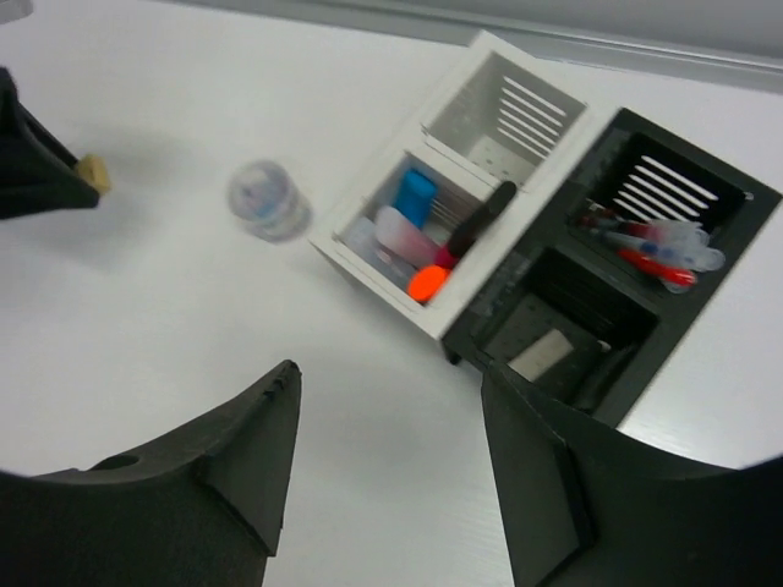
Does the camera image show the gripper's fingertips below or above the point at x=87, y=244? below
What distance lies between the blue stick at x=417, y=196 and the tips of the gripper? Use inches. approx. 7.7 in
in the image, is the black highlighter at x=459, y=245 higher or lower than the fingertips higher
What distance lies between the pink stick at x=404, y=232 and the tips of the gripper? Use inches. approx. 6.6 in
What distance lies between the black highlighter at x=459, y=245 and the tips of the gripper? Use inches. approx. 6.5 in
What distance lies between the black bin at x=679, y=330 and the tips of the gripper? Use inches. approx. 7.6 in
